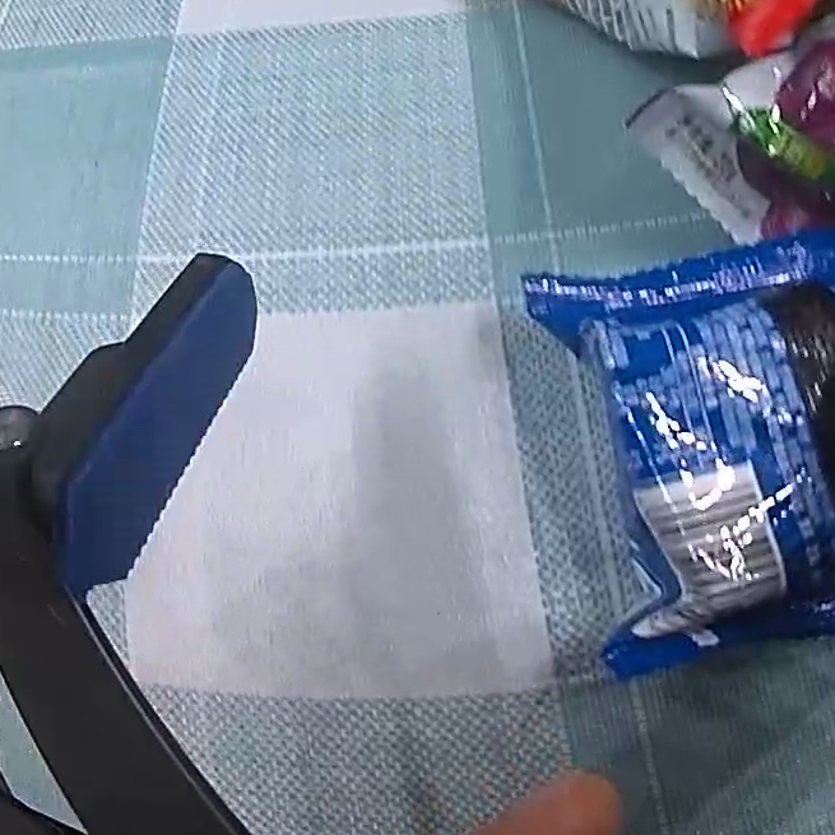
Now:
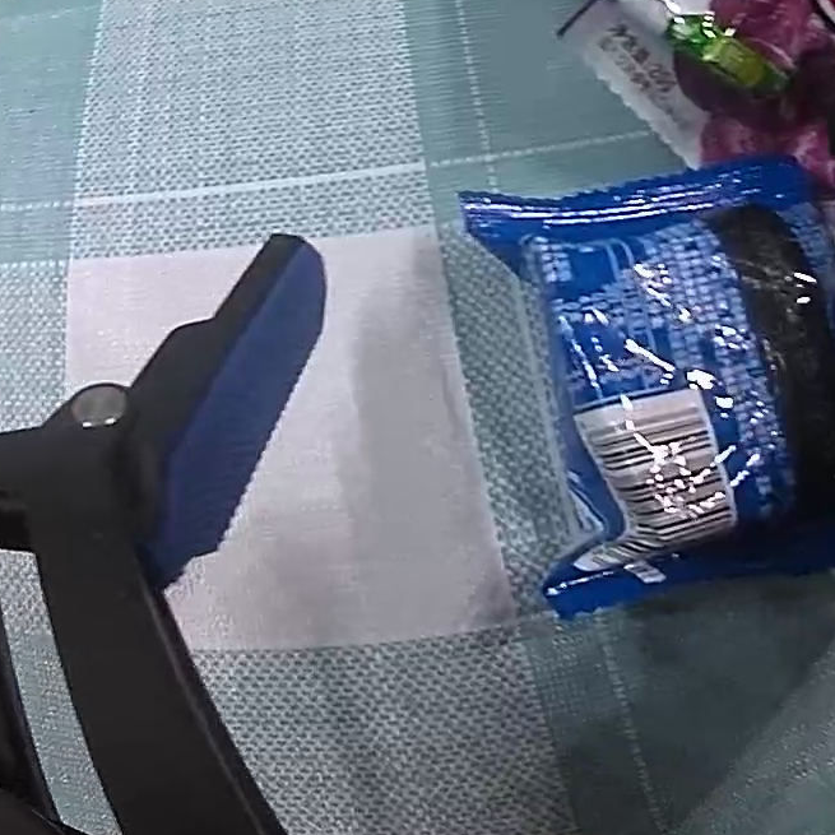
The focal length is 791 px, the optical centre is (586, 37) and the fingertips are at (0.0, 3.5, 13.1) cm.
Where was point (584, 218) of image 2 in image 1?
[643, 299]
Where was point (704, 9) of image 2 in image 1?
[770, 103]
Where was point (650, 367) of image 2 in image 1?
[705, 446]
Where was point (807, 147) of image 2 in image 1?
out of view
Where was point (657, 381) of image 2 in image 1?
[711, 459]
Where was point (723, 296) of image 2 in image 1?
[776, 374]
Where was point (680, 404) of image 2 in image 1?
[733, 479]
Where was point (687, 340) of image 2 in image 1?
[740, 418]
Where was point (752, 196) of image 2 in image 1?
[809, 271]
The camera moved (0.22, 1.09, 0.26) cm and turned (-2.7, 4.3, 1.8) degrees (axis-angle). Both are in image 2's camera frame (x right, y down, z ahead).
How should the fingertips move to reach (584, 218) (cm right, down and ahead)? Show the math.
In image 1: (643, 299)
Lens distortion: too large to triangulate
Estimated depth ≈ 13.8 cm
Right of the camera = (x − centre x) × depth ÷ focal length = (584 − 586) × 13.8 ÷ 791 = 0.0 cm
Down from the camera = (y − centre y) × depth ÷ focal length = (218 − 37) × 13.8 ÷ 791 = 3.2 cm
Offset = (right, down, depth) − fingertips = (0.0, 3.2, 13.8) − (0.0, 3.5, 13.1) = (0.0, -0.3, 0.7) cm
Would closing now pinch that exact spot? maybe
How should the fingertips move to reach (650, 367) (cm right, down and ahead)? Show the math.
In image 1: (705, 446)
Lens distortion: too large to triangulate
Estimated depth ≈ 11.8 cm
Right of the camera ≈ 1.0 cm
Down from the camera ≈ 5.3 cm
Offset = (right, down, depth) − fingertips = (1.0, 5.3, 11.8) − (0.0, 3.5, 13.1) = (1.0, 1.8, -1.3) cm
Would closing now pinch that exact spot? maybe
